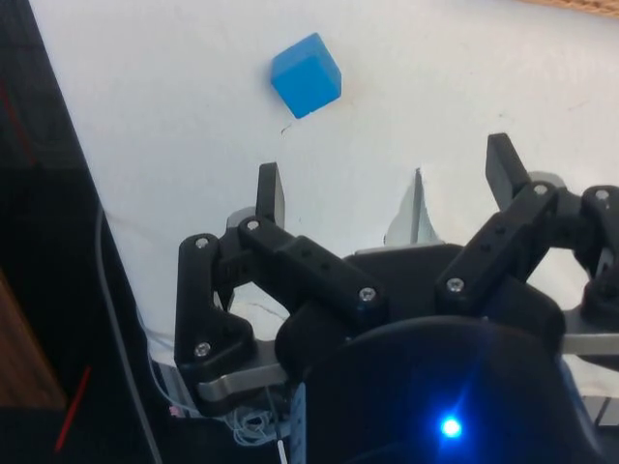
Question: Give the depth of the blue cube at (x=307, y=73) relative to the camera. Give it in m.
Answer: 0.539 metres

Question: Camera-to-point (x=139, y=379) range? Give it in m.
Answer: 1.062 metres

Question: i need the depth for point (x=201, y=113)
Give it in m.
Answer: 0.632 metres

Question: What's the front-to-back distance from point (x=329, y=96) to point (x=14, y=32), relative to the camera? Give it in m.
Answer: 0.833 metres

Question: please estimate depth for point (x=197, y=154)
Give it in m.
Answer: 0.665 metres

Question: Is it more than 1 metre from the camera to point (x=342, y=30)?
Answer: no

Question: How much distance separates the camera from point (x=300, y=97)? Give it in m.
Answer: 0.554 metres

